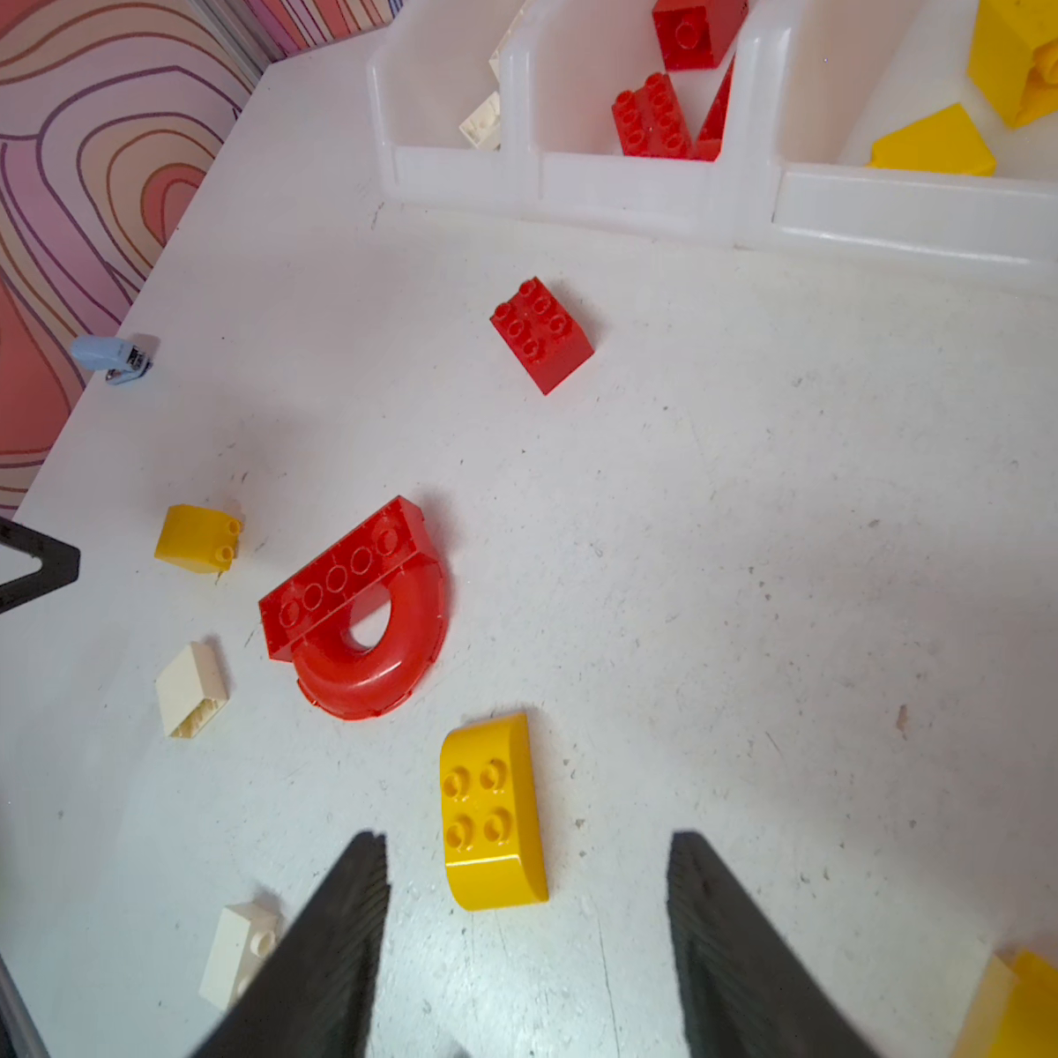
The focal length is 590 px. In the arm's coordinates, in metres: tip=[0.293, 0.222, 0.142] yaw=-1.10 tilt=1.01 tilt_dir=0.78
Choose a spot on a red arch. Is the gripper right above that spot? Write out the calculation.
Red arch: pixel (363, 622)
Going straight down, the gripper lands at: (693, 862)
Offset right in the picture ~ -0.156 m
Offset up in the picture ~ 0.102 m
Picture right, in the arm's axes = (cos(yaw), sin(yaw)) = (cos(-1.10), sin(-1.10)) = (0.454, -0.891)
Picture up, in the arm's axes = (-sin(yaw), cos(yaw)) = (0.891, 0.454)
Move = offset right * picture right + offset up * picture up = -0.156 * (0.454, -0.891) + 0.102 * (0.891, 0.454) = (0.020, 0.185) m
New position = tip + move = (0.293, 0.222) + (0.020, 0.185) = (0.313, 0.407) m
Length of the move = sqrt(0.020**2 + 0.185**2) = 0.186 m
Lined up (within 0.02 m)? 0.186 >= 0.02, so no
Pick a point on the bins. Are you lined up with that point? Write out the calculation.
Bins: pixel (629, 183)
Going straight down, the gripper lands at: (693, 862)
Offset right in the picture ~ 0.015 m (measured in the arm's xy plane; from this camera angle, the point appears left of the landing spot)
Offset up in the picture ~ 0.254 m
Picture right, in the arm's axes = (cos(yaw), sin(yaw)) = (cos(-1.10), sin(-1.10)) = (0.454, -0.891)
Picture up, in the arm's axes = (-sin(yaw), cos(yaw)) = (0.891, 0.454)
Move = offset right * picture right + offset up * picture up = 0.015 * (0.454, -0.891) + 0.254 * (0.891, 0.454) = (0.233, 0.102) m
New position = tip + move = (0.293, 0.222) + (0.233, 0.102) = (0.526, 0.324) m
Length of the move = sqrt(0.233**2 + 0.102**2) = 0.254 m
Lined up (within 0.02 m)? 0.254 >= 0.02, so no
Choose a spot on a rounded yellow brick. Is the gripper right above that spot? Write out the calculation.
Rounded yellow brick: pixel (495, 811)
Going straight down, the gripper lands at: (693, 862)
Offset right in the picture ~ -0.066 m
Offset up in the picture ~ 0.016 m
Picture right, in the arm's axes = (cos(yaw), sin(yaw)) = (cos(-1.10), sin(-1.10)) = (0.454, -0.891)
Picture up, in the arm's axes = (-sin(yaw), cos(yaw)) = (0.891, 0.454)
Move = offset right * picture right + offset up * picture up = -0.066 * (0.454, -0.891) + 0.016 * (0.891, 0.454) = (-0.016, 0.066) m
New position = tip + move = (0.293, 0.222) + (-0.016, 0.066) = (0.277, 0.288) m
Length of the move = sqrt((-0.016)**2 + 0.066**2) = 0.068 m
Lined up (within 0.02 m)? 0.068 >= 0.02, so no
